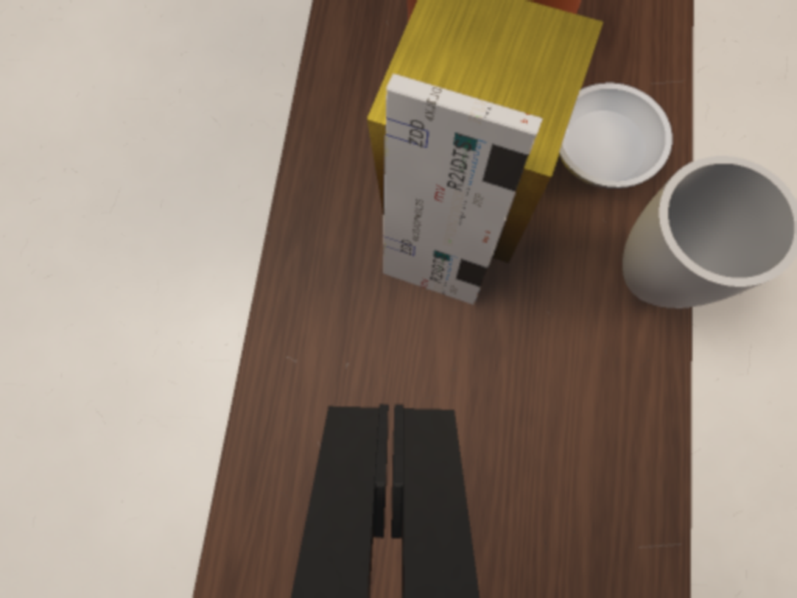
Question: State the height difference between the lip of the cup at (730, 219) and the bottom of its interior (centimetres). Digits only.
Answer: 7.2

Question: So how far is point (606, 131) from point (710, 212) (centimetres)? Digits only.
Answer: 7.9

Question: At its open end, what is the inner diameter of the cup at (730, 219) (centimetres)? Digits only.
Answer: 5.0

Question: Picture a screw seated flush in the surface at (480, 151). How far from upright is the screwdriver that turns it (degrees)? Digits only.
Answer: 78

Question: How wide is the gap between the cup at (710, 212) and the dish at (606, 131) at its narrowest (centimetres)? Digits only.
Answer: 2.2

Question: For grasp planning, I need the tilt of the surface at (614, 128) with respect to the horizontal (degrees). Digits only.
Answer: 0

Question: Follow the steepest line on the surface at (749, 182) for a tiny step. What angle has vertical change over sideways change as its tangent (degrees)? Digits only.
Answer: 90

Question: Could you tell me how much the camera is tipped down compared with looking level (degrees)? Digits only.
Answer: 75

